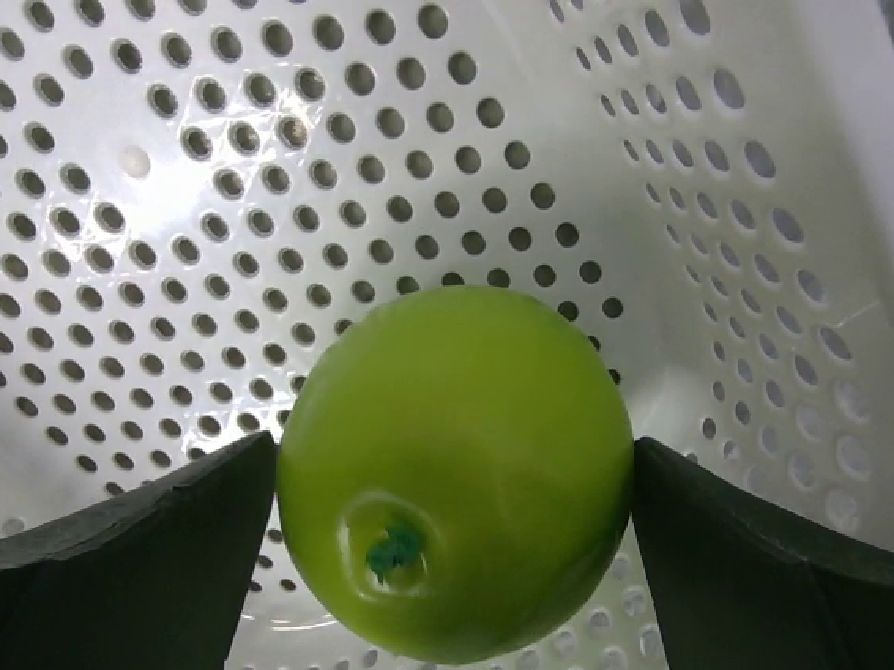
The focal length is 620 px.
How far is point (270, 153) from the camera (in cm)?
15.5
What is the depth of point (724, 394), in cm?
15.7
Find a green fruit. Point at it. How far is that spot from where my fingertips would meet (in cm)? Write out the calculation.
Where the fingertips would meet: at (446, 452), depth: about 14.9 cm
Green fruit: at (454, 457), depth: about 11.1 cm
Forward = object depth - fingertip depth = 11.1 - 14.9 = -3.8 cm
Right of the fingertips: about 0.3 cm
Down from the fingertips: about -0.4 cm
Distance = sqrt(forward^2 + right^2 + down^2) = sqrt((-3.8)^2 + 0.3^2 + (-0.4)^2) = 3.8 cm
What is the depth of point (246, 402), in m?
0.18
